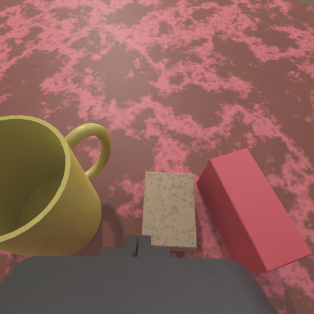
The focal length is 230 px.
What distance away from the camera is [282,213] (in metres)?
0.18

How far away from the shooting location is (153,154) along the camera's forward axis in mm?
268

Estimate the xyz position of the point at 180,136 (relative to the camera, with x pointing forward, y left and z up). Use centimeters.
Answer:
(28.1, -2.7, 2.4)

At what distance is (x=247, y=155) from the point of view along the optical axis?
0.669ft

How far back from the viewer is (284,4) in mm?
419

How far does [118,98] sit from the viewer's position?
0.30m

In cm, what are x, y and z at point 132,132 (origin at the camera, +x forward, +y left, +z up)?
(28.1, 3.1, 3.0)

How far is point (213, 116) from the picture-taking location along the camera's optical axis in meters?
0.30

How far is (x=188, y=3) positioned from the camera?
0.41 m

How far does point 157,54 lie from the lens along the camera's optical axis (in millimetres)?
347

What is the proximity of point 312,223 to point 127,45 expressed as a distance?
33.5 centimetres

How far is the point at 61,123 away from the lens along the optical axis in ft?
0.93

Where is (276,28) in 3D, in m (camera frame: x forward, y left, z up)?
(0.386, -0.195, 0.210)
